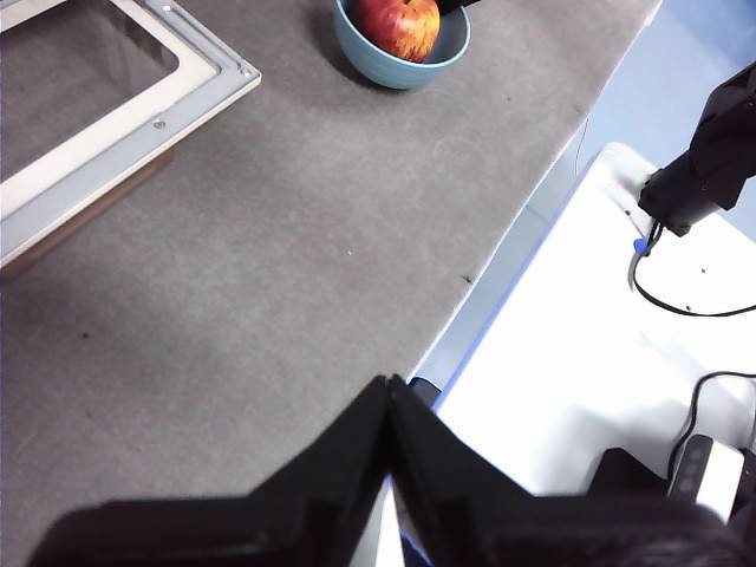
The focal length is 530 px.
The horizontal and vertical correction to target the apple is 1.4 centimeters right and 11.6 centimeters up.
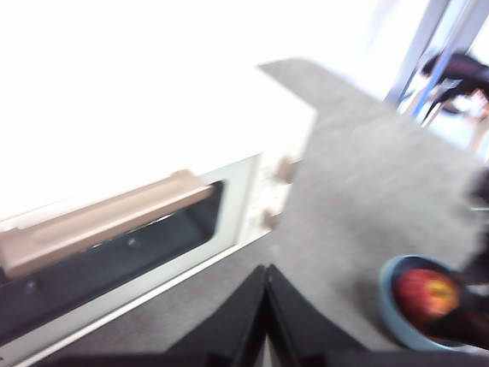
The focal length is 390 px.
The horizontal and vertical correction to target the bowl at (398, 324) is 14.8 centimeters right and 21.0 centimeters down.
